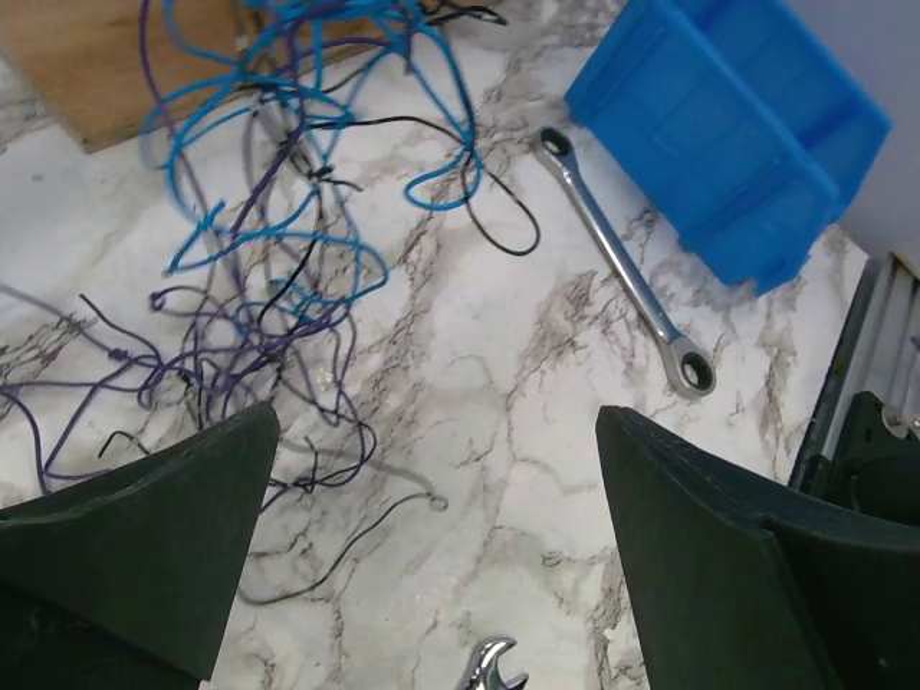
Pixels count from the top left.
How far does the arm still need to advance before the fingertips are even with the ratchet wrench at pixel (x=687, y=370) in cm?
16.9 centimeters
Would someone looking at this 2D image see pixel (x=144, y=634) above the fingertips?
no
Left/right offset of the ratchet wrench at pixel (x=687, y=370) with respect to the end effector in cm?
right 16.8 centimeters
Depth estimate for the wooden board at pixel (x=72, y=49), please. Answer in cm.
29.6 centimeters
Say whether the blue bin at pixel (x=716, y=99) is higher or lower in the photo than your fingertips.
higher
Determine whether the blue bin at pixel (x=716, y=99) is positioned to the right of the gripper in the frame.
yes
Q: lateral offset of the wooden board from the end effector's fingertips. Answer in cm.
left 20.1 centimeters
